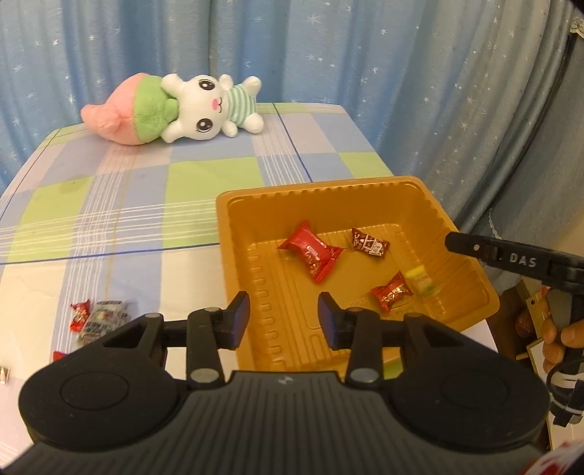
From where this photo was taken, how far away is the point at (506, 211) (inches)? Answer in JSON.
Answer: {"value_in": 36.2}
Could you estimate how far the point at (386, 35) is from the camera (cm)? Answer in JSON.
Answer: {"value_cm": 59.0}
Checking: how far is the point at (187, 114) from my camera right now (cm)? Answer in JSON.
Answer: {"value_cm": 42.5}
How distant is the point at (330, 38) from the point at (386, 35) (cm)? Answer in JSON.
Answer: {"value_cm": 20.5}
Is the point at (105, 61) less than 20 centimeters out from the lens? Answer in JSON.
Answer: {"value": false}
